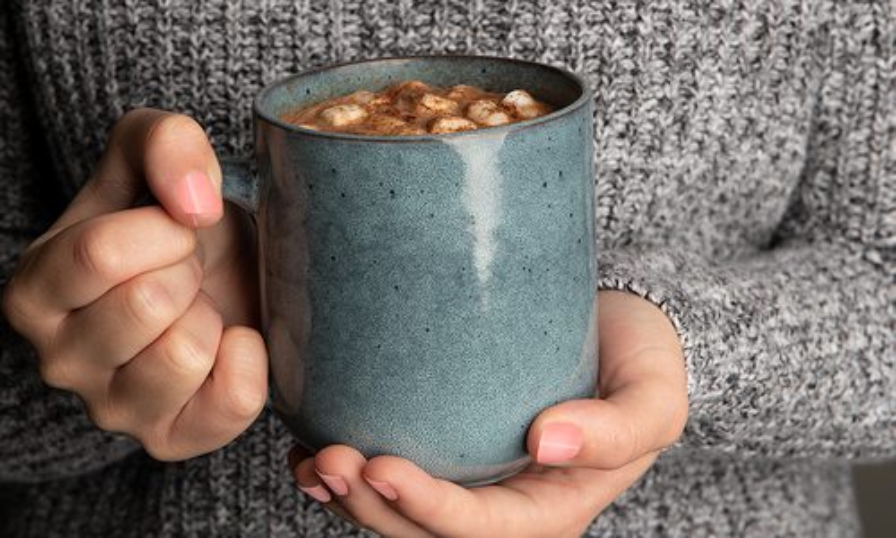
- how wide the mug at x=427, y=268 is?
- 8.3 cm
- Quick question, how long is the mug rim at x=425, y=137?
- 8.5 cm
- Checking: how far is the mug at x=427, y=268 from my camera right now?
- 43.3 cm
